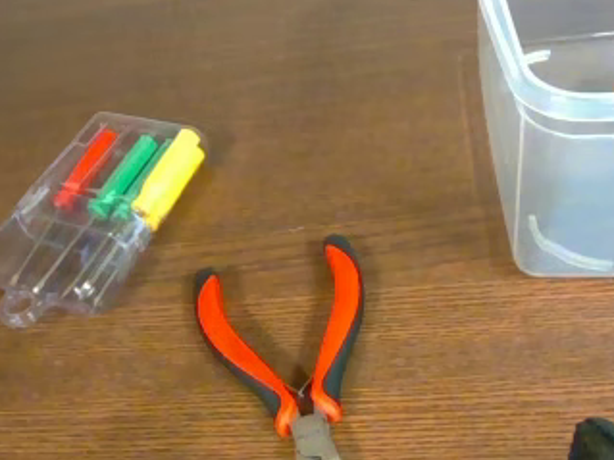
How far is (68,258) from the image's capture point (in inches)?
11.51

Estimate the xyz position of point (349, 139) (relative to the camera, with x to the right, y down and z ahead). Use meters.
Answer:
(0.021, -0.047, 0.326)

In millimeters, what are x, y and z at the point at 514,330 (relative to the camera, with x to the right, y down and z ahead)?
(79, 38, 241)

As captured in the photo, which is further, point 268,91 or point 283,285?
point 268,91

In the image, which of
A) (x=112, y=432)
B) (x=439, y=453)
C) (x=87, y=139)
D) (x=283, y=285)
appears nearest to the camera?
(x=439, y=453)

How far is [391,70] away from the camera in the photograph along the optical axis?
35.9 cm

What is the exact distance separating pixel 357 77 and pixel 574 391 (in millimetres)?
209

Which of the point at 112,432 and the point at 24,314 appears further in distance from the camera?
the point at 24,314

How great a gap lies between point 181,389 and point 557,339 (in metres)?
0.144

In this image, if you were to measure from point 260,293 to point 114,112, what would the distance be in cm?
17.2

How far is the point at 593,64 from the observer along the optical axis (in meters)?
0.336

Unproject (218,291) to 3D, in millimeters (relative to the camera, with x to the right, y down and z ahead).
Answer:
(-38, 26, 266)

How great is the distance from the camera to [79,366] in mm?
258

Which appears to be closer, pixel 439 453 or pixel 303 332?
pixel 439 453

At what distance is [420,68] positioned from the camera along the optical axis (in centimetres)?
35.6

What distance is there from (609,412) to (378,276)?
98 mm

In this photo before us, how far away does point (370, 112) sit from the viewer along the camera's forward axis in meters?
0.337

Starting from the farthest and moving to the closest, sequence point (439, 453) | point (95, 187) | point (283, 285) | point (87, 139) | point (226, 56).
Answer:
point (226, 56)
point (87, 139)
point (95, 187)
point (283, 285)
point (439, 453)

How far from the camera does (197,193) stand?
31.6 cm

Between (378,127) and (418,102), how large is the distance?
0.093 feet

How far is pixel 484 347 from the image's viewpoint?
0.238 metres

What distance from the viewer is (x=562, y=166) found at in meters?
0.190

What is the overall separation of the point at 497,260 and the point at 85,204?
0.643 feet
